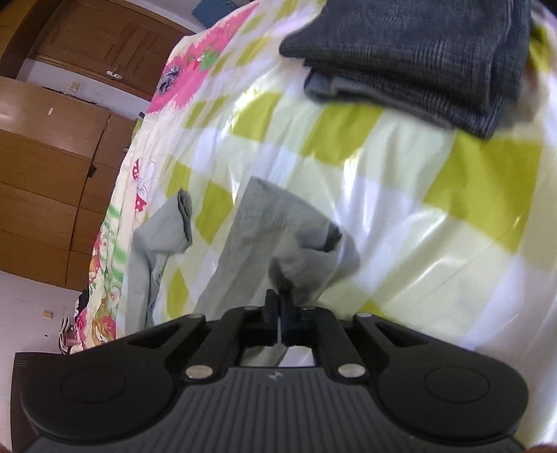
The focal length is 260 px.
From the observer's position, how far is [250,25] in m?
0.375

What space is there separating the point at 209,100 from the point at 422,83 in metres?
0.350

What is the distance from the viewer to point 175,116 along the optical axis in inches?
19.68

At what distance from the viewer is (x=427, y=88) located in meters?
0.105

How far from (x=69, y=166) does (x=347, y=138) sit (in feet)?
7.314

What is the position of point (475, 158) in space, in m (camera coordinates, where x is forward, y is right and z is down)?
(0.098, 0.101, -0.038)

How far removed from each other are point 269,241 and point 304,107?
0.122m

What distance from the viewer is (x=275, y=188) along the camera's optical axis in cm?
18.4

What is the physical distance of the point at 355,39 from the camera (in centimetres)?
12.0

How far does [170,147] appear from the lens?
455 millimetres

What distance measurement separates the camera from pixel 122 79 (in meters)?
1.887

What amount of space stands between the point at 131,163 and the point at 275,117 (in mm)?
677

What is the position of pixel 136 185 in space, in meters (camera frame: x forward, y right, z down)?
(0.590, -0.354, -0.124)

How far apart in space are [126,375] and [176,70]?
1117 mm

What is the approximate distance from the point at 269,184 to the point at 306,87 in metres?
0.087

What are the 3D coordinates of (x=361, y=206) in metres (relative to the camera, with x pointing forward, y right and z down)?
(0.139, 0.049, -0.016)

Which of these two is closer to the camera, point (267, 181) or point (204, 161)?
point (267, 181)

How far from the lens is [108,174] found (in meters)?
1.776

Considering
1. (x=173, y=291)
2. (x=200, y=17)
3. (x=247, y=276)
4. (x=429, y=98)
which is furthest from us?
(x=200, y=17)

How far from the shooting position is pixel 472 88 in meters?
0.077

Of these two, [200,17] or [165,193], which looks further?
[200,17]

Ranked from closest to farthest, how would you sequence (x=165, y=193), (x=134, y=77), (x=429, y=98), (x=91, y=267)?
1. (x=429, y=98)
2. (x=165, y=193)
3. (x=91, y=267)
4. (x=134, y=77)

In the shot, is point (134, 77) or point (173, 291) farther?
point (134, 77)
